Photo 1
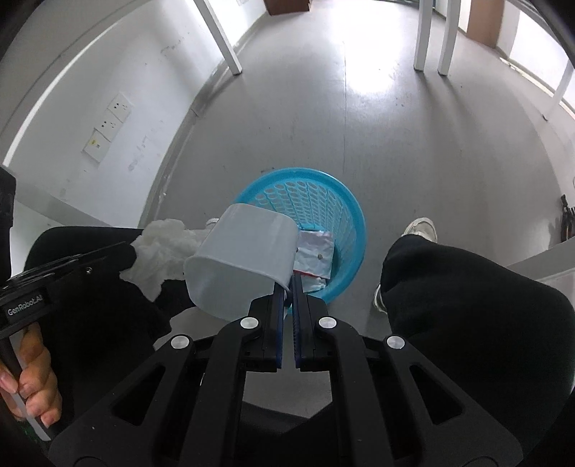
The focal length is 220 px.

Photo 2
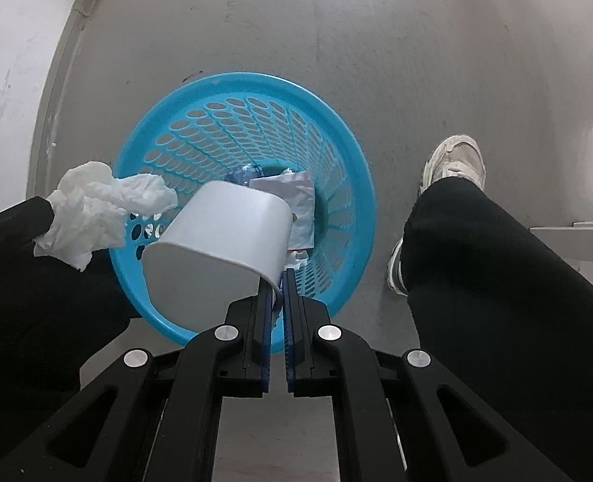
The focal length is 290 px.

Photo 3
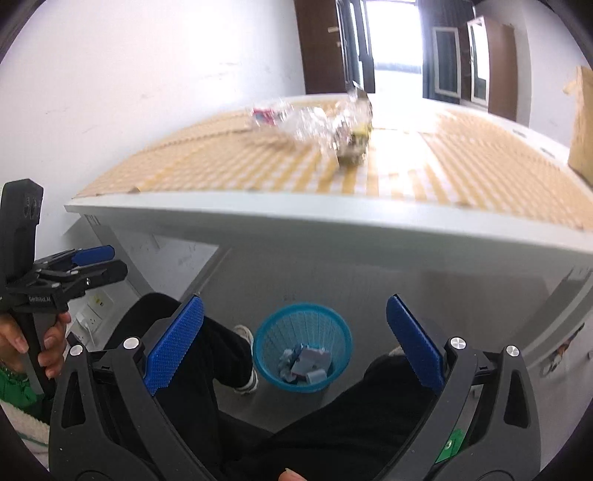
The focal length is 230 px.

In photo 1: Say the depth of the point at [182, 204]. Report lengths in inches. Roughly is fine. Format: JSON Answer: {"estimate_in": 31}
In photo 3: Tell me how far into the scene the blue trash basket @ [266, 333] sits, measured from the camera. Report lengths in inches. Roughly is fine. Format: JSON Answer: {"estimate_in": 25}
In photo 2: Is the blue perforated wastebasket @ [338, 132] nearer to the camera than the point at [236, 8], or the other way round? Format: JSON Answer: {"estimate": "blue perforated wastebasket @ [338, 132]"}
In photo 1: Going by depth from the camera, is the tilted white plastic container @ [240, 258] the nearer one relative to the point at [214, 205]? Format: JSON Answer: {"estimate": true}
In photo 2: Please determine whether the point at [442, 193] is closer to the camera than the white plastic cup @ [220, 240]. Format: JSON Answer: {"estimate": false}
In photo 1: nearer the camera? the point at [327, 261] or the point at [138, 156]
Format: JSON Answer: {"estimate": "point at [327, 261]"}
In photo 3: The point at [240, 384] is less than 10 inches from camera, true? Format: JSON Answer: {"estimate": false}
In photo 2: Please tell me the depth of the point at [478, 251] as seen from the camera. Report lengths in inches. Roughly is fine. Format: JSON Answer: {"estimate_in": 8}
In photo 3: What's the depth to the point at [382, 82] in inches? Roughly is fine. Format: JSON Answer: {"estimate_in": 113}
